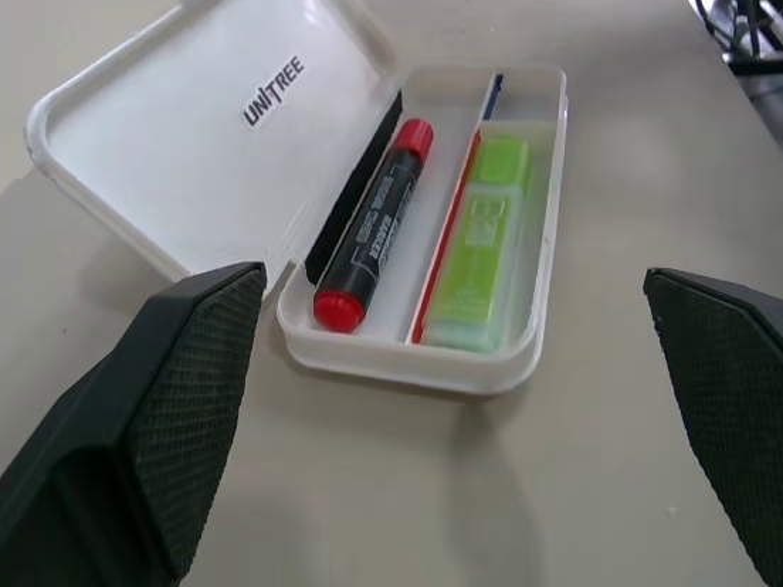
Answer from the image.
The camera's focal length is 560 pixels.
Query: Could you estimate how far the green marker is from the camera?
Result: roughly 18.2 centimetres
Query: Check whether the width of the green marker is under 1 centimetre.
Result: no
